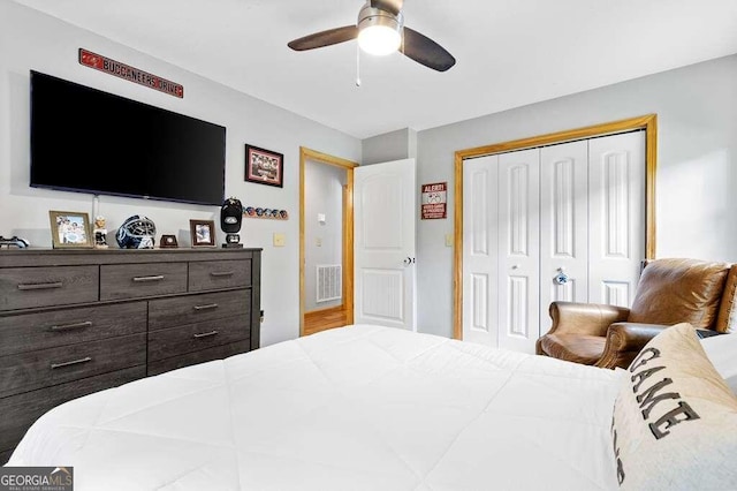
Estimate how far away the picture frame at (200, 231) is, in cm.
256.2
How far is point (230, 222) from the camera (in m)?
2.60
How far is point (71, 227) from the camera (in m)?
1.90
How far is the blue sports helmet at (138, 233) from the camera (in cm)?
211.7
